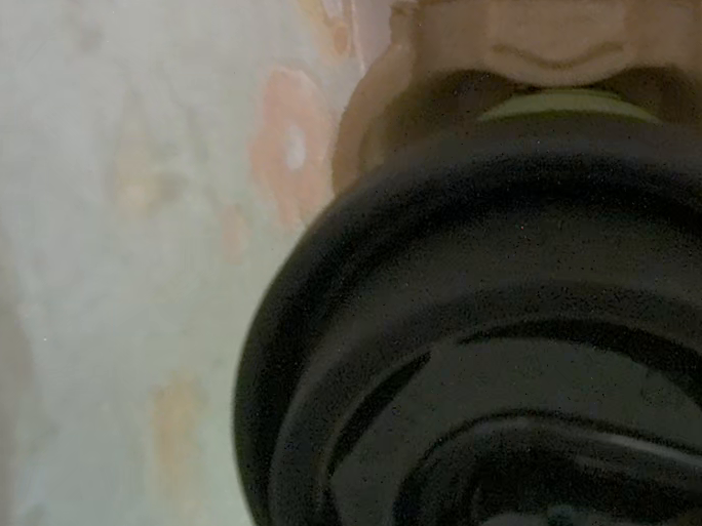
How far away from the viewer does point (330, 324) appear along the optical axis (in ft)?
0.254

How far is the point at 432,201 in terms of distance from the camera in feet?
0.237

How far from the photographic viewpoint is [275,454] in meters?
0.081

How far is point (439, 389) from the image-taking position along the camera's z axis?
0.072 meters
